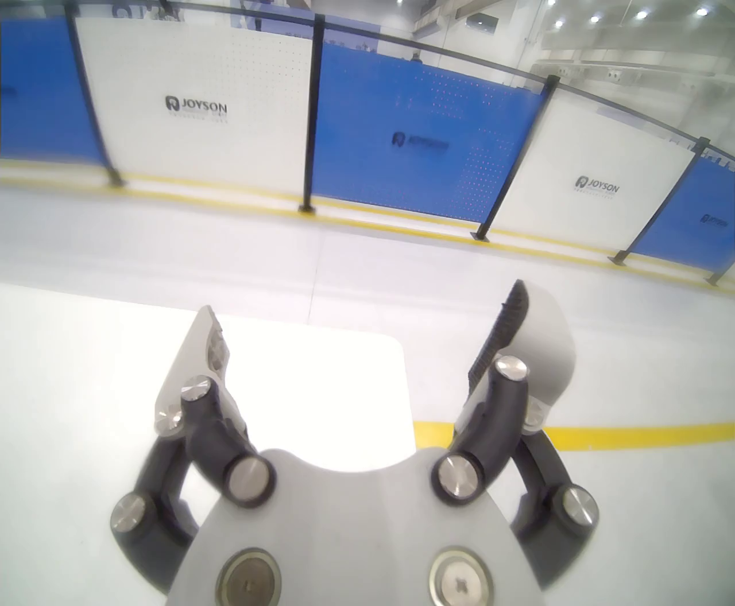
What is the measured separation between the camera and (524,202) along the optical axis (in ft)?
6.86

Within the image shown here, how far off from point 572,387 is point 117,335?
1.66 metres

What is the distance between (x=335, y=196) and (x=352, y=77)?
2.403ft

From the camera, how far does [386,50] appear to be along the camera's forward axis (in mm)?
1498

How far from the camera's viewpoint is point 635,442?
109.8cm

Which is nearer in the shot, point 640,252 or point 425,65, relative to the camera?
point 425,65

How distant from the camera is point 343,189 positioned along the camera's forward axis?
199.6 cm

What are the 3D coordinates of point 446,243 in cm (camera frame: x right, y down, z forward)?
(59.0, -33.7, 199.1)

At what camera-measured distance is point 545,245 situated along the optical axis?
226.2cm

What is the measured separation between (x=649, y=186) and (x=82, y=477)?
3225mm

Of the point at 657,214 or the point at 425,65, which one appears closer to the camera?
the point at 425,65

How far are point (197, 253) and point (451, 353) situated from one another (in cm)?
142.5

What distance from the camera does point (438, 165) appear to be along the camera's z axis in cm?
190.0

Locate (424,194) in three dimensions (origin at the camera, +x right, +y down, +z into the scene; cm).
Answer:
(44.2, -70.2, 203.2)

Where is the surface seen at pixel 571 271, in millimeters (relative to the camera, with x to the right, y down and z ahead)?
(1563, -134, 2028)

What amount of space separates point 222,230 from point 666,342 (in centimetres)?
287.8

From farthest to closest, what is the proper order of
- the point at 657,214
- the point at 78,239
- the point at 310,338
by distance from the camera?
the point at 657,214, the point at 78,239, the point at 310,338

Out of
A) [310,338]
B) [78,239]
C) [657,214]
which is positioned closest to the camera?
[310,338]

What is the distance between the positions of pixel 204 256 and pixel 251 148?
2.708 ft

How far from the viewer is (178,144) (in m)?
1.74

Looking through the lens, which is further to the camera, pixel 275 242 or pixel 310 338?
pixel 275 242

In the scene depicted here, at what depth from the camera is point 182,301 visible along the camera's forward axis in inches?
48.55

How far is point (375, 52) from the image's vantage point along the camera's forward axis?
1493 millimetres
